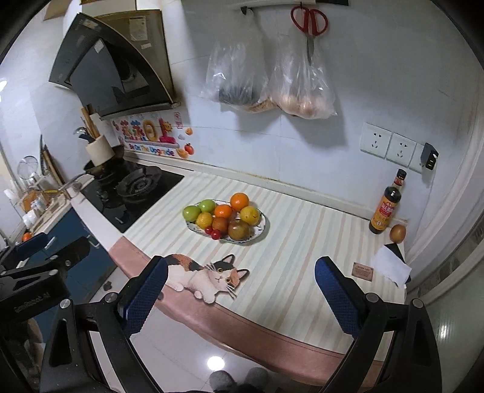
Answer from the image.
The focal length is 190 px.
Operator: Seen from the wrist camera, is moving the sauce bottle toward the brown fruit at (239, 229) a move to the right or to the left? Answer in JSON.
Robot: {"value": "left"}
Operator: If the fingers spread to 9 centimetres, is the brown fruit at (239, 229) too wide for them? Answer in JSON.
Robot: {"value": false}
